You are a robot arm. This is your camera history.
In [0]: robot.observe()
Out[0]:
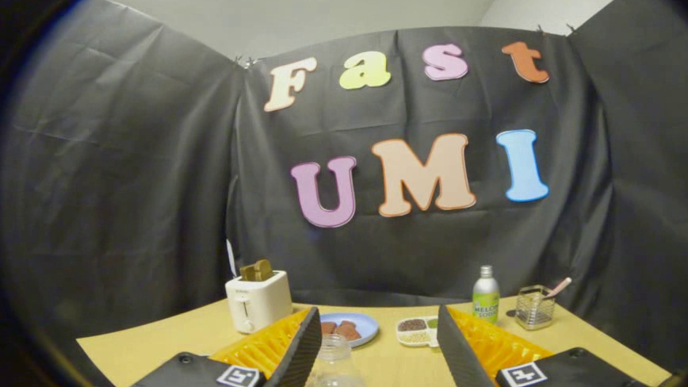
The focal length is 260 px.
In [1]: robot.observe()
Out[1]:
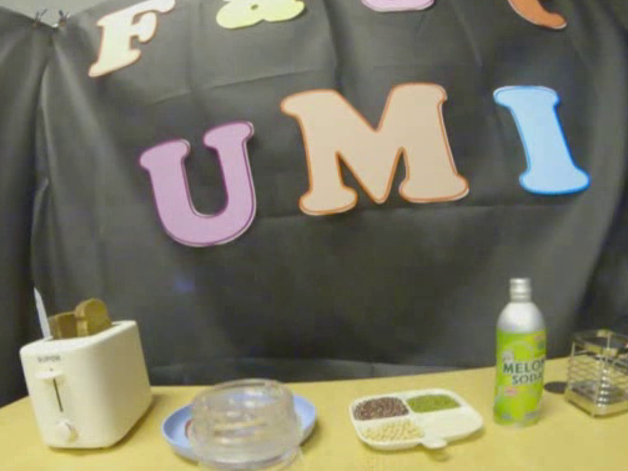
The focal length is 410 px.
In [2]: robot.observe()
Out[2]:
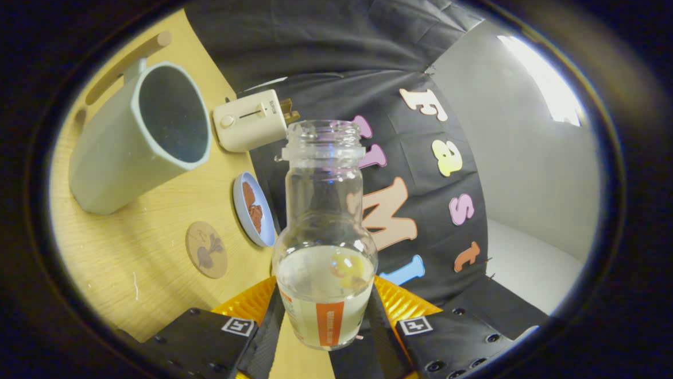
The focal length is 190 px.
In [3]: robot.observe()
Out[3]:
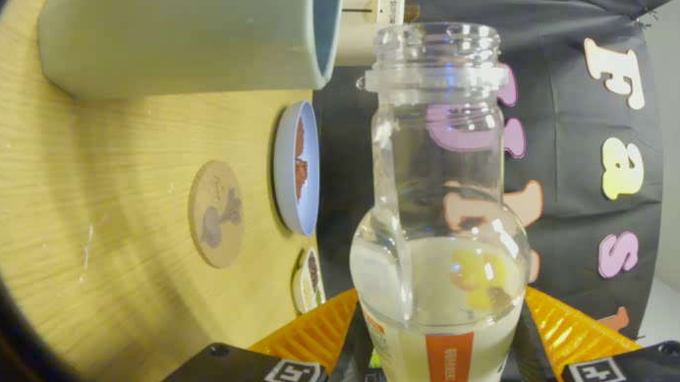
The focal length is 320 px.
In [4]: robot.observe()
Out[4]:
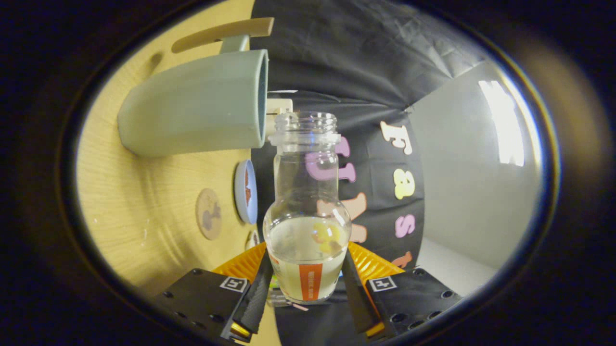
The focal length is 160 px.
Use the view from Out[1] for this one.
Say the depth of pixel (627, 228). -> 68.4 cm
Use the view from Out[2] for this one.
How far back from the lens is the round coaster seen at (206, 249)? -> 18.4 cm
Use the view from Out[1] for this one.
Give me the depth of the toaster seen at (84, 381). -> 41.3 cm
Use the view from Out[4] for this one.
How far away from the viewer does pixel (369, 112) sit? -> 108.6 cm
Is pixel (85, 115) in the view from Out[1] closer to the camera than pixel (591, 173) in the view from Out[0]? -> No
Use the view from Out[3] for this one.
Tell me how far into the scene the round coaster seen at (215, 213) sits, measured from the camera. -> 22.1 cm
